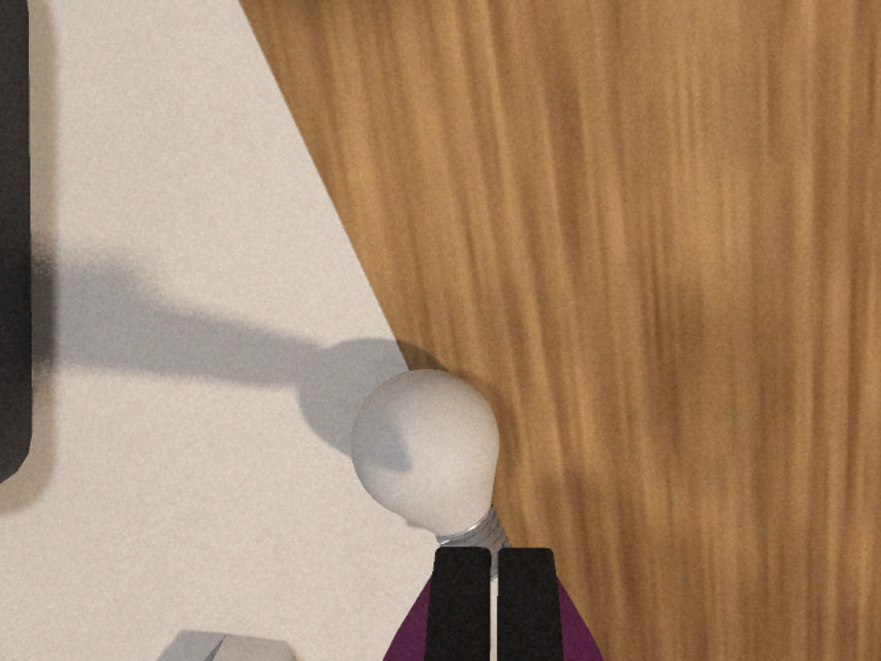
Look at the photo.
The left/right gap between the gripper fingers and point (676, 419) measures 2 in right.
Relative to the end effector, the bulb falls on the left.
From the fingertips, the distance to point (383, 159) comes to 4 in.
